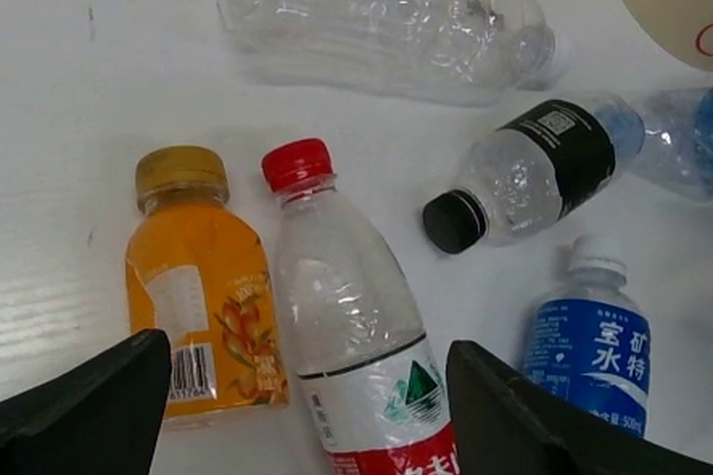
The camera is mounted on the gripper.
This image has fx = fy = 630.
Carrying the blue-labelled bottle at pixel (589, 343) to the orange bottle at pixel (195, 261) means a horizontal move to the left in the frame.
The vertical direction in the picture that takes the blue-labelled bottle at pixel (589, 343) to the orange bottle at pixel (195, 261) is up.
